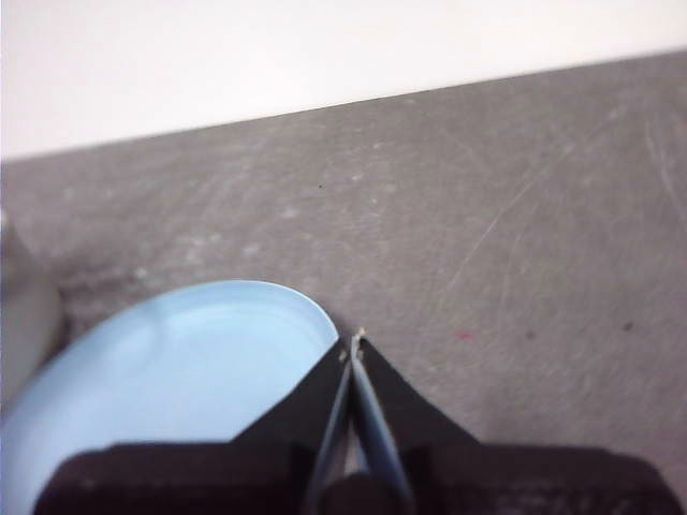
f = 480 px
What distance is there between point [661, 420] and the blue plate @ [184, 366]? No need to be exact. 27 cm.
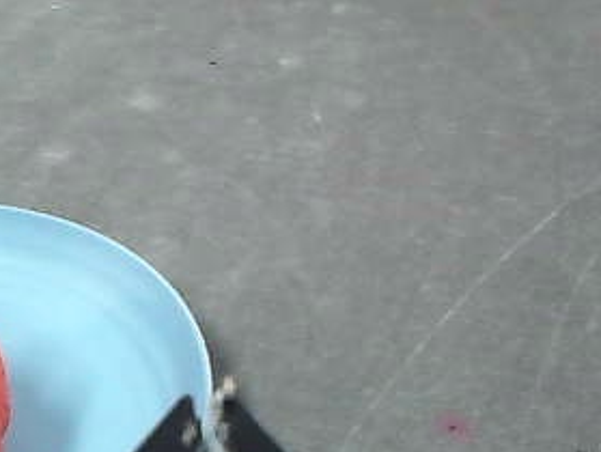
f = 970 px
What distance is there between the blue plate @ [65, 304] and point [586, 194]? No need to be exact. 22 cm.
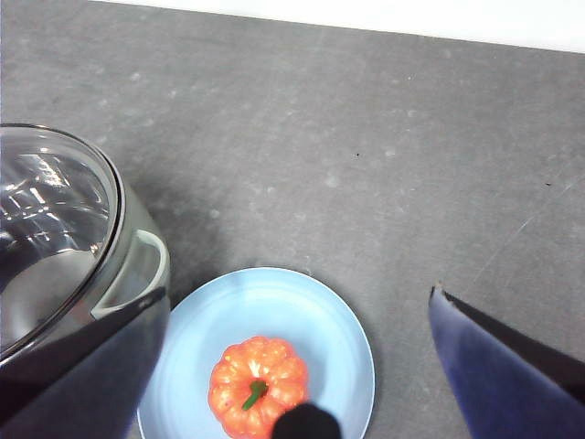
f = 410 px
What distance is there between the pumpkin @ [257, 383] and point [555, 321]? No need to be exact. 28 cm.
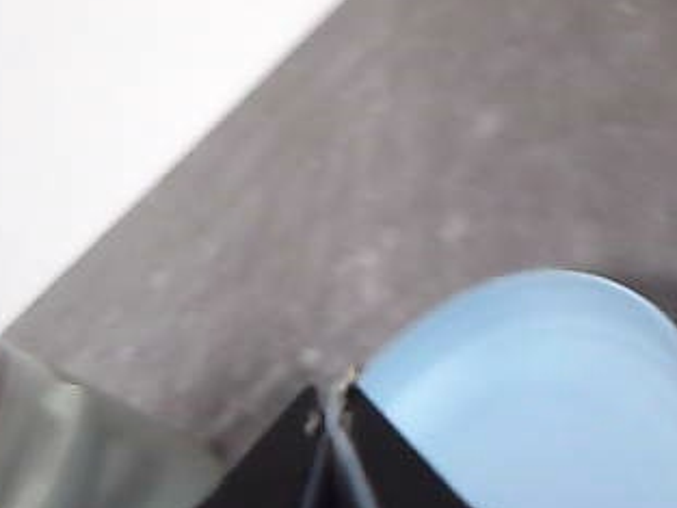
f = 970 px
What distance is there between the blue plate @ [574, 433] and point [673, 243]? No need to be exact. 7 cm.
